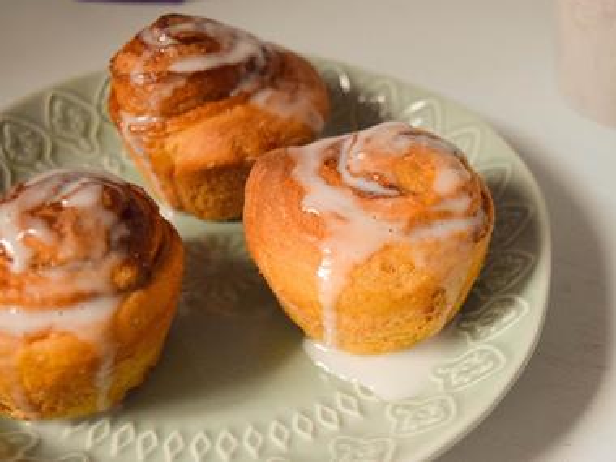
The camera's distance to point (508, 99) is greater than its distance to the cinnamon roll at pixel (370, 234) by 0.15 m.
The straight-line distance between point (508, 99) and point (94, 206) is 0.21 m.
The segment joining point (573, 363) and the cinnamon roll at pixel (370, 234) has a length of 0.08 m.
Judging by eye, point (94, 206) is 0.41 m from the camera.
In this image, the depth of point (347, 336) is roughly 0.43 m.
From the viewpoint of this photo, point (573, 363) is 0.44 m away.
